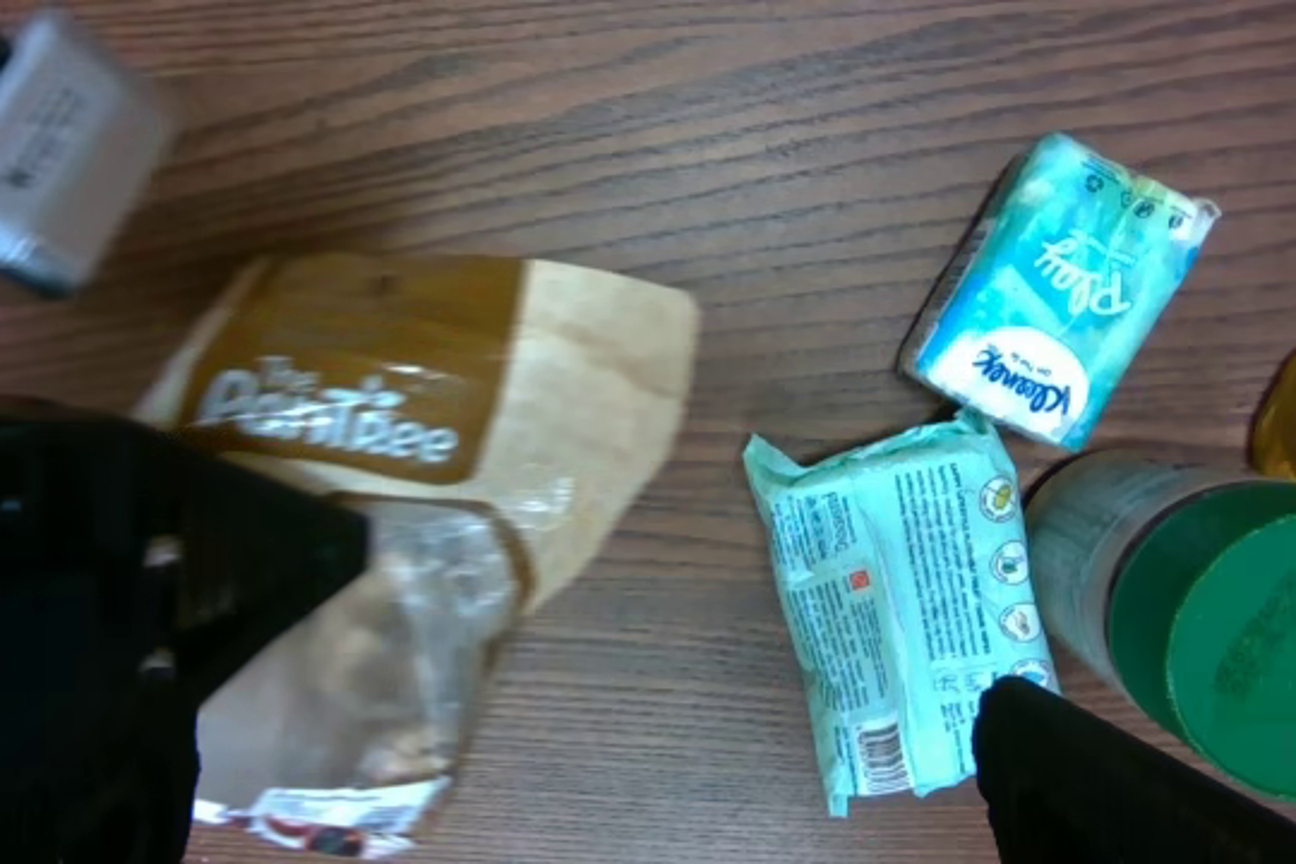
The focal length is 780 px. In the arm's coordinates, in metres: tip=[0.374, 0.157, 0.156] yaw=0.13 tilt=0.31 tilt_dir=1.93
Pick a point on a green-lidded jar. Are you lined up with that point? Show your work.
Green-lidded jar: pixel (1206, 565)
Where the gripper would land: (642, 473)
Offset right in the image ≈ 0.122 m
Offset up in the image ≈ -0.002 m
Image right, in the arm's axes = (cos(yaw), sin(yaw)) = (cos(0.13), sin(0.13)) = (0.992, 0.130)
Image up, in the arm's axes = (-sin(yaw), cos(yaw)) = (-0.130, 0.992)
Move = offset right × image right + offset up × image up = 0.122 × (0.992, 0.130) + (-0.002) × (-0.130, 0.992) = (0.121, 0.014) m
New position = tip + move = (0.374, 0.157) + (0.121, 0.014) = (0.495, 0.171) m
Distance to move = √(0.121² + 0.014²) = 0.122 m
Lined up (within 0.02 m)? 0.122 ≥ 0.02, so no
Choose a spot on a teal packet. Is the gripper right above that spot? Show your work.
Teal packet: pixel (891, 519)
Where the gripper would land: (642, 473)
Offset right in the image ≈ 0.072 m
Offset up in the image ≈ -0.006 m
Image right, in the arm's axes = (cos(yaw), sin(yaw)) = (cos(0.13), sin(0.13)) = (0.992, 0.130)
Image up, in the arm's axes = (-sin(yaw), cos(yaw)) = (-0.130, 0.992)
Move = offset right × image right + offset up × image up = 0.072 × (0.992, 0.130) + (-0.006) × (-0.130, 0.992) = (0.072, 0.003) m
New position = tip + move = (0.374, 0.157) + (0.072, 0.003) = (0.446, 0.160) m
Distance to move = √(0.072² + 0.003²) = 0.072 m
Lined up (within 0.02 m)? 0.072 ≥ 0.02, so no
